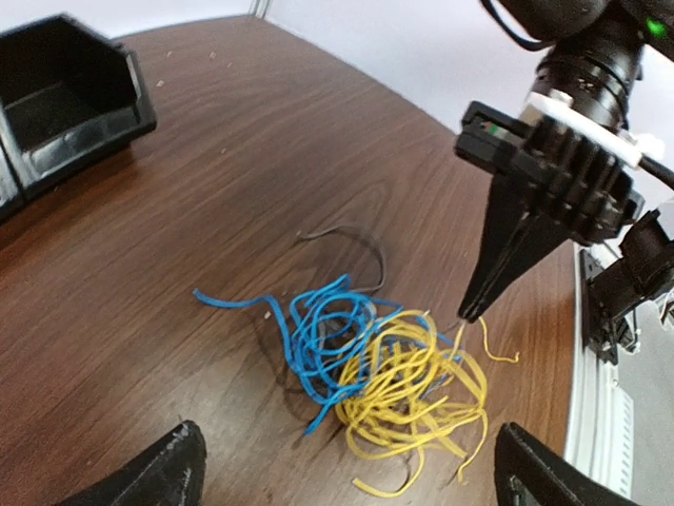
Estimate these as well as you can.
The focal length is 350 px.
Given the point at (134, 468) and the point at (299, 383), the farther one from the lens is the point at (299, 383).
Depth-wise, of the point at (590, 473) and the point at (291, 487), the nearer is the point at (291, 487).
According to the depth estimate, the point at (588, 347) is 34.1 centimeters from the camera.
